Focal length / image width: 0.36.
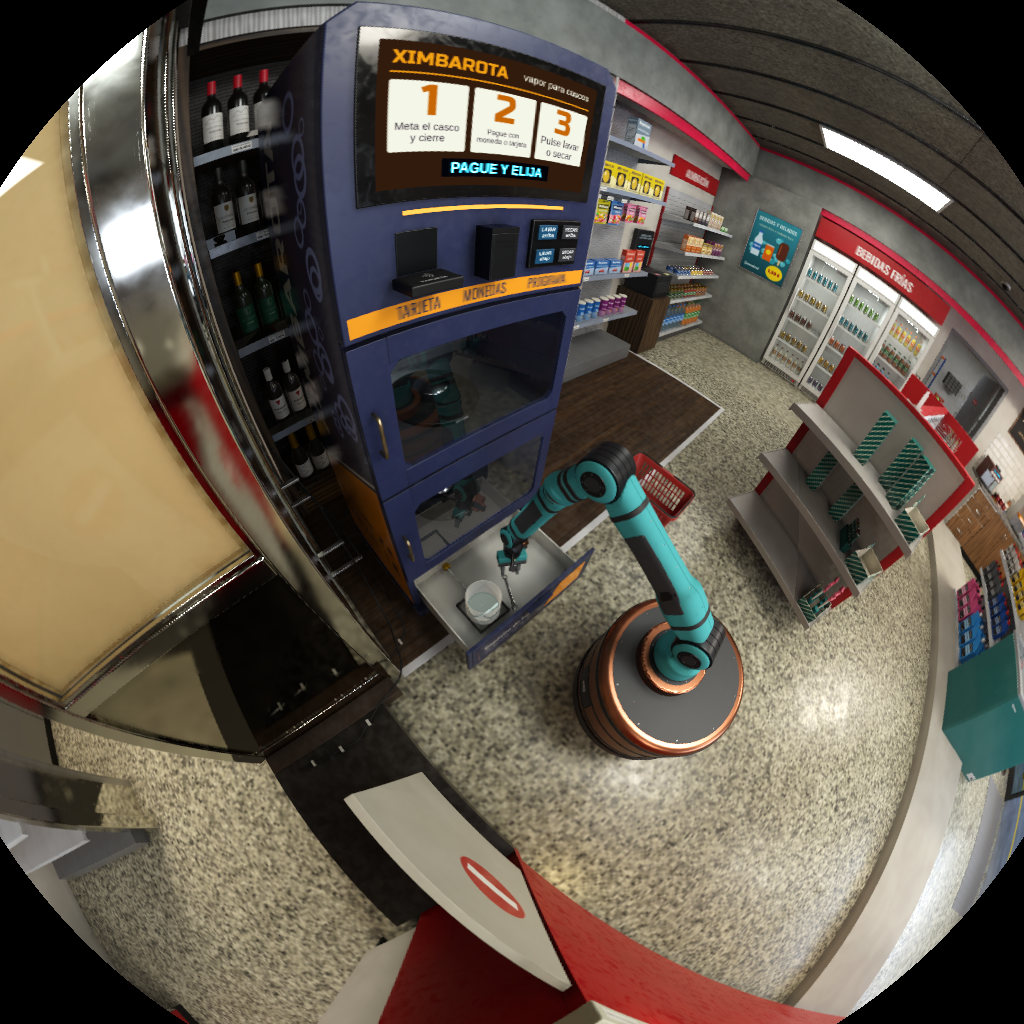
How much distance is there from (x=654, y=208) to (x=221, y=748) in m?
4.74

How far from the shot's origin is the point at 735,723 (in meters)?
1.32

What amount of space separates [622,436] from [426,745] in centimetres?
223.1

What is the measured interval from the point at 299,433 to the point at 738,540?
9.059 feet

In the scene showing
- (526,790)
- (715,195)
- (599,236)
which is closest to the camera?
(526,790)

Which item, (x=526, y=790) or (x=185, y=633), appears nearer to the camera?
(x=185, y=633)

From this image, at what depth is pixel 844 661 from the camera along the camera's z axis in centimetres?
149.0

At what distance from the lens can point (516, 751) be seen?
125.2cm

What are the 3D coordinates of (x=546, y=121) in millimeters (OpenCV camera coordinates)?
(67, -763, 417)

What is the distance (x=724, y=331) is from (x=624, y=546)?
13.288ft

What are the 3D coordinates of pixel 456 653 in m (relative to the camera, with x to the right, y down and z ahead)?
(-0.240, 0.613, 1.491)

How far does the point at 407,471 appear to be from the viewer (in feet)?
2.95

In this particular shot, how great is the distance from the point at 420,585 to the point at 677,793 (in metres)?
1.48

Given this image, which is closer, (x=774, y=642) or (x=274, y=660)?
(x=274, y=660)

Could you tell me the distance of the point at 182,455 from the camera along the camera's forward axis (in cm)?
33.0

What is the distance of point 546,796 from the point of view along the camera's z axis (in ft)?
3.74

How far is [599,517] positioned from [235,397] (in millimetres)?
1792

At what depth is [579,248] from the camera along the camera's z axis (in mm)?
752

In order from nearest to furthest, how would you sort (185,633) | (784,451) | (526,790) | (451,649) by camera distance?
(185,633) → (526,790) → (451,649) → (784,451)

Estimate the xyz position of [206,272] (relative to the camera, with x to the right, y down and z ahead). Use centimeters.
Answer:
(-104.0, -81.6, 73.8)

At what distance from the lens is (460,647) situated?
59.41 inches

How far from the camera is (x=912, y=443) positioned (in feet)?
2.80

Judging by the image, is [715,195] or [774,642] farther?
[715,195]
